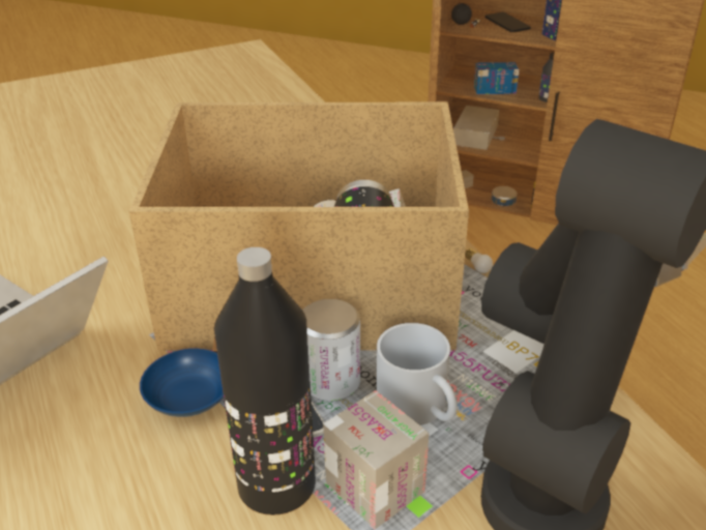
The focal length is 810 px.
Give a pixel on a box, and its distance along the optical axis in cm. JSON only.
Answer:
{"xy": [376, 458], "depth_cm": 80.4}

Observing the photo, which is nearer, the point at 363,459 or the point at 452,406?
the point at 363,459

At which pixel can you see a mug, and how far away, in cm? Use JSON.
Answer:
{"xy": [415, 385], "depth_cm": 92.7}

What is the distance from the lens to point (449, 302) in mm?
1027

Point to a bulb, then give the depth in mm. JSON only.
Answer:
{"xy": [479, 261], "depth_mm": 1198}

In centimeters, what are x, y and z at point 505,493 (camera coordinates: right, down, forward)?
(16.1, 24.0, 84.4)

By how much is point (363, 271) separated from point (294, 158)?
0.309 meters

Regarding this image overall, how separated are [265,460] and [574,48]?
6.101 feet

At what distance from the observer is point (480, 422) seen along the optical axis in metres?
0.971

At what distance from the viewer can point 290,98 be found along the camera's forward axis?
1722 millimetres

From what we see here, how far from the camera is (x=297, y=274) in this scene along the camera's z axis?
1.003 metres

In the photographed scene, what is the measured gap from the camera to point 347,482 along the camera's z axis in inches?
33.70

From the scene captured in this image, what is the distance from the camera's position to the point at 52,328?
101.0 centimetres

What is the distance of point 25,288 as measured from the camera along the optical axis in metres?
1.195

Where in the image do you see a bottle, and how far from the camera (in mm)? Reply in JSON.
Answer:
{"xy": [266, 388], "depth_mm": 754}

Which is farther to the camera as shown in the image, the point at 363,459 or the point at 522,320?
the point at 522,320

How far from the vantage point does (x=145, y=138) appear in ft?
5.183

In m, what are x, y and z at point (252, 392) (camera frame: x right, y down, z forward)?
(-0.095, 0.120, 0.758)

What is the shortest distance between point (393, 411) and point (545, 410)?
16.6 centimetres

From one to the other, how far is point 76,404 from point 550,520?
58.3 centimetres
